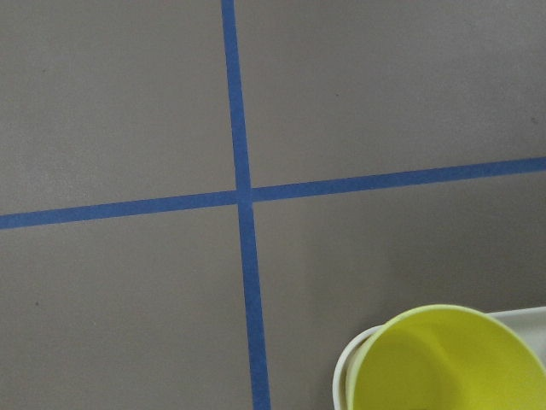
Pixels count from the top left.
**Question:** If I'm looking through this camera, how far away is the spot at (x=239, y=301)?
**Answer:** Seen from the camera, the spot at (x=239, y=301) lies at a depth of 24.4 centimeters.

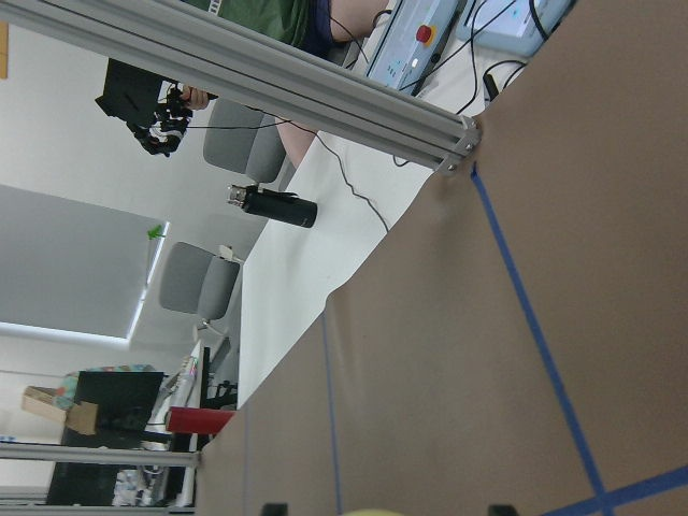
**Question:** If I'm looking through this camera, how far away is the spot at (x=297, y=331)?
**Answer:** Seen from the camera, the spot at (x=297, y=331) lies at a depth of 123.0 centimeters.

